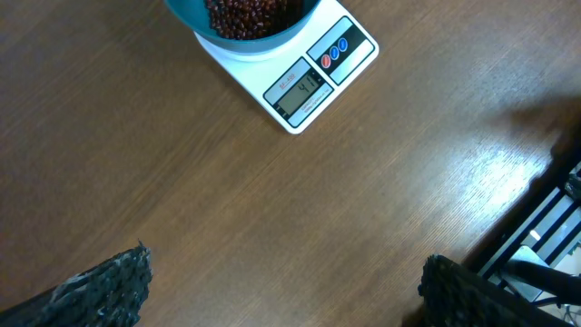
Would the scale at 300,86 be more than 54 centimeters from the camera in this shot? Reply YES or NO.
NO.
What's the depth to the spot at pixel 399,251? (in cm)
That's 35.5 centimeters.
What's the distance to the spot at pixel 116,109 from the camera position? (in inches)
Roughly 14.3 inches.
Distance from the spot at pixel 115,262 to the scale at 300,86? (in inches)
Roughly 11.8 inches.
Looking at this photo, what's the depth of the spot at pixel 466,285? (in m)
Approximately 0.077 meters.
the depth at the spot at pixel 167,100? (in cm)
That's 36.6 centimeters.
